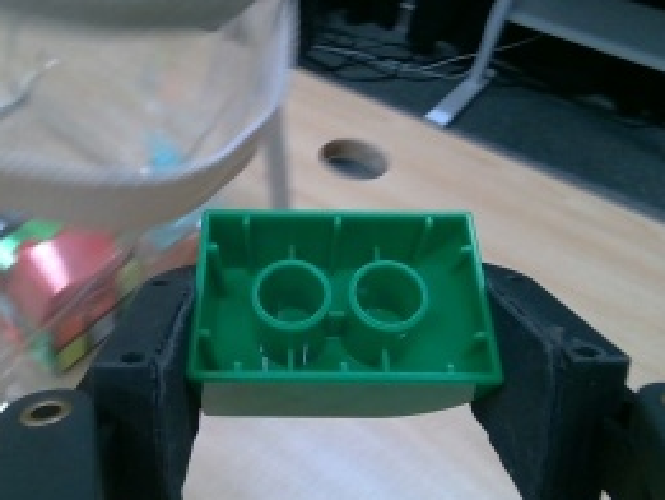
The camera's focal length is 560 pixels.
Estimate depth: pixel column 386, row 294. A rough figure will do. Seen from the camera, pixel column 386, row 294 lies at a depth of 9 centimeters.
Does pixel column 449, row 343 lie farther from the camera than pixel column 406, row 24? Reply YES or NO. NO
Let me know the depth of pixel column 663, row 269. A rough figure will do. In this image, the depth of pixel column 663, row 269 is roughly 38 centimeters.
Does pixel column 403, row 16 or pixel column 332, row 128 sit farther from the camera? When pixel column 403, row 16 and pixel column 332, row 128 are compared by camera distance, the farther is pixel column 403, row 16.
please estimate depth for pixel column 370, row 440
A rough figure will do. The z-distance from the camera to pixel column 370, row 440 is 25 centimeters.
